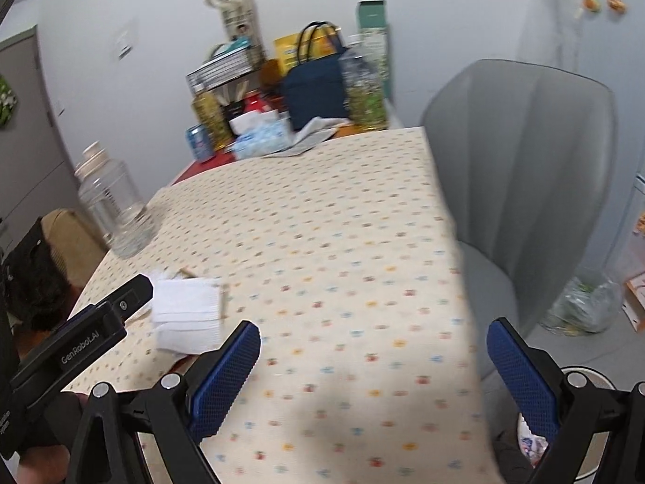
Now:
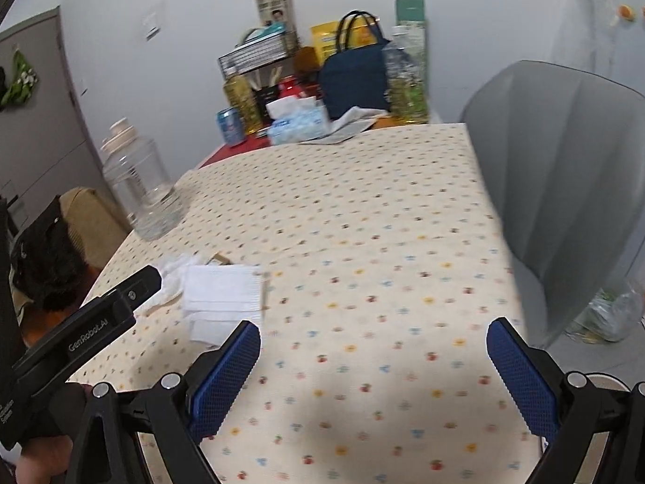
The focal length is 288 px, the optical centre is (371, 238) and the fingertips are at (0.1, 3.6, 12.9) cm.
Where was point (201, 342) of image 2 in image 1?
[169, 350]
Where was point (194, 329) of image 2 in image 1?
[162, 339]
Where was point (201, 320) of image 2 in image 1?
[168, 330]
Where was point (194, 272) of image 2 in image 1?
[163, 286]
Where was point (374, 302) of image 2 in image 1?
[320, 307]
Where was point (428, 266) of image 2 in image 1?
[373, 270]
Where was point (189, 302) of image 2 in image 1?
[157, 314]
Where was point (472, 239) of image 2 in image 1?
[419, 242]
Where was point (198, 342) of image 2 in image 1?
[166, 351]
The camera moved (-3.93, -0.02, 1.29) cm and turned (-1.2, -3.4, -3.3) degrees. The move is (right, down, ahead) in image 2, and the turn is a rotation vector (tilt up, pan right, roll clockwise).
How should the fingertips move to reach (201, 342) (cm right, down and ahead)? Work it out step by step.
In image 1: (169, 350)
Lens distortion: too large to triangulate
Depth by eye ≈ 22.8 cm
Right of the camera ≈ -16.4 cm
Down from the camera ≈ 9.9 cm
From the fingertips = (right, down, depth) − fingertips = (-16.4, 9.9, 22.8) − (0.1, 3.6, 12.9) = (-16.5, 6.3, 9.9) cm
Between the fingers? no
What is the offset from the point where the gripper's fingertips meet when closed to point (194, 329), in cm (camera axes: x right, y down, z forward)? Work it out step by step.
In image 1: (162, 339)
Lens distortion: too large to triangulate
Depth by eye ≈ 23.5 cm
Right of the camera ≈ -17.5 cm
Down from the camera ≈ 9.0 cm
From the fingertips = (right, down, depth) − fingertips = (-17.5, 9.0, 23.5) − (0.1, 3.6, 12.9) = (-17.6, 5.4, 10.6) cm
Between the fingers? no
